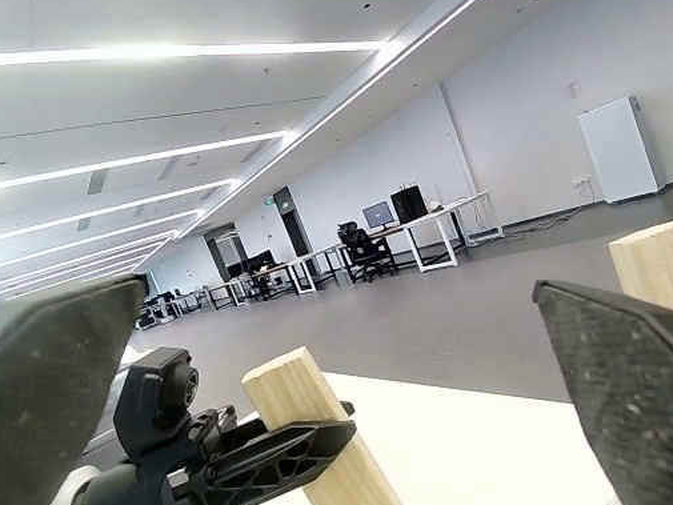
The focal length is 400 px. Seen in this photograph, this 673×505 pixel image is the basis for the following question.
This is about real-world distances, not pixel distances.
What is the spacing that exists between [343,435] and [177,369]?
0.307 ft

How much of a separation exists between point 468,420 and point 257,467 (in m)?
0.386

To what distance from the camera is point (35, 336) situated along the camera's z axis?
63 mm

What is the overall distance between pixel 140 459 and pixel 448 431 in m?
0.393

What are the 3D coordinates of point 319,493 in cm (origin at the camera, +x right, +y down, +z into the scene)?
(-0.9, 13.2, 21.9)

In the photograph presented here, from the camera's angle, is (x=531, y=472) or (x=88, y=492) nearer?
(x=88, y=492)

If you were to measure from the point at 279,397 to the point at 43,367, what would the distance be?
166mm

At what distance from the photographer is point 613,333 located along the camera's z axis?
6.6 cm

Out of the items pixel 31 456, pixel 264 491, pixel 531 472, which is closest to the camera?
pixel 31 456

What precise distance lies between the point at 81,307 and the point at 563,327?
9.2cm

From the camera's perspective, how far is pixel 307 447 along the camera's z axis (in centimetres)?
19.7

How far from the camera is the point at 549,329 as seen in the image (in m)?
0.087

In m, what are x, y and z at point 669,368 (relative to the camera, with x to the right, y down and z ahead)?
(0.046, 0.016, 0.055)

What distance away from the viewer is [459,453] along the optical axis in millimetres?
444

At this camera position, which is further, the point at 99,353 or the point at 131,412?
the point at 131,412

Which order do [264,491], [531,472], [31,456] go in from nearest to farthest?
[31,456] → [264,491] → [531,472]

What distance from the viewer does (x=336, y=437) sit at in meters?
0.203

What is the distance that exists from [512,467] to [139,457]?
35.2cm

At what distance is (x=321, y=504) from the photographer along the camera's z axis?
0.718ft

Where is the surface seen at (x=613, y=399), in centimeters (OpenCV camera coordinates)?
(4.7, 2.5, 6.7)

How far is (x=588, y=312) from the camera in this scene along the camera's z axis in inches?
2.87

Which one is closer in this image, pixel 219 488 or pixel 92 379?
pixel 92 379

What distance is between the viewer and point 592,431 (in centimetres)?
7.3
